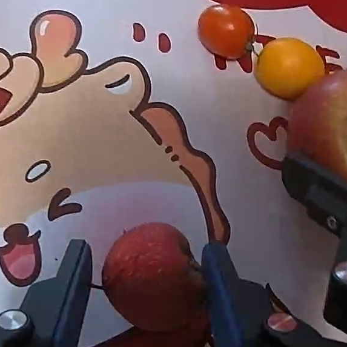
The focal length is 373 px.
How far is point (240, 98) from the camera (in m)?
0.182
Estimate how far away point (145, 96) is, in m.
0.174
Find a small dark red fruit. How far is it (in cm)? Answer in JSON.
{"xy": [150, 281], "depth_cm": 9.6}
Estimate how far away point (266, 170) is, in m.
0.168
